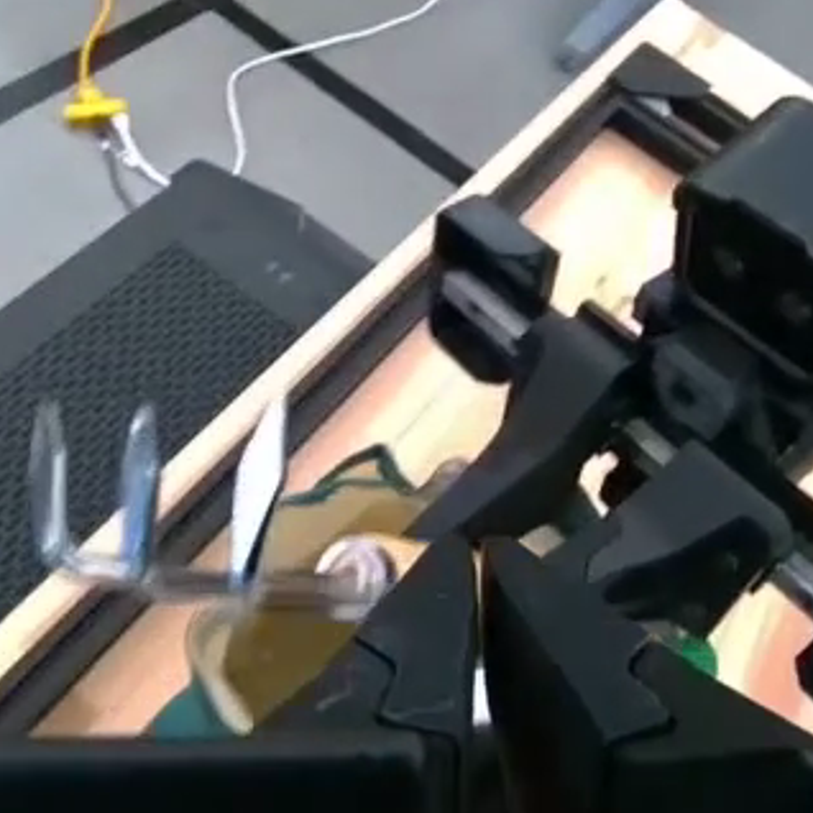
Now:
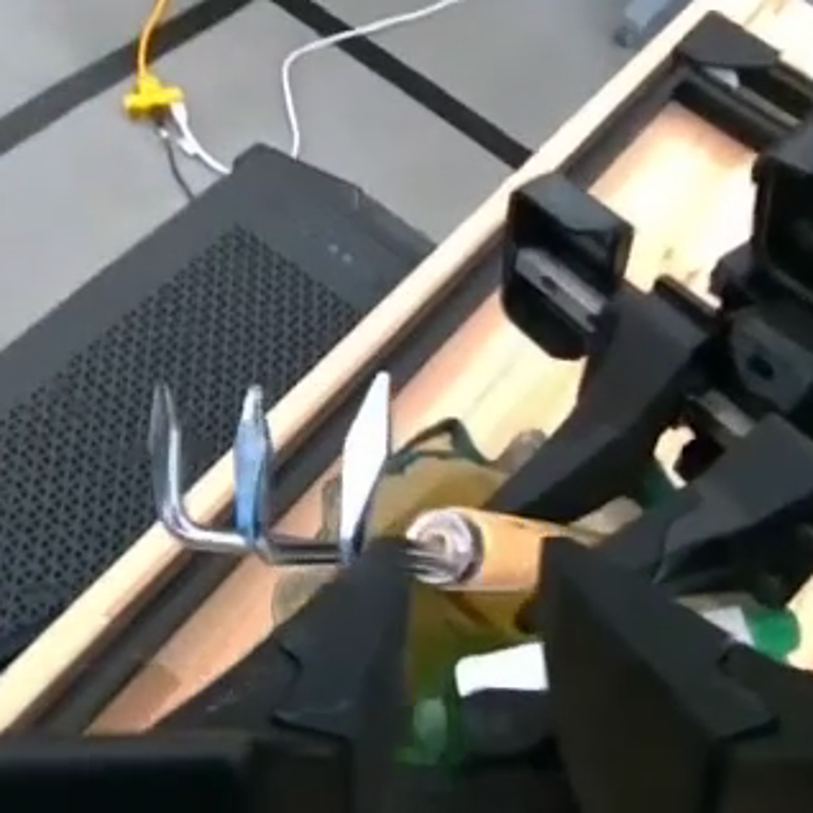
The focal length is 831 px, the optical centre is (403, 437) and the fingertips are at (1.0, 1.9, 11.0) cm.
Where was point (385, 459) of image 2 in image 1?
[284, 493]
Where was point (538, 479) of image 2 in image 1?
[458, 507]
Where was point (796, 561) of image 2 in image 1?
[718, 590]
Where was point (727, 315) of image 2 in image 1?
[649, 342]
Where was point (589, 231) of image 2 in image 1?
[514, 255]
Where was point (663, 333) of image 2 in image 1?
[586, 359]
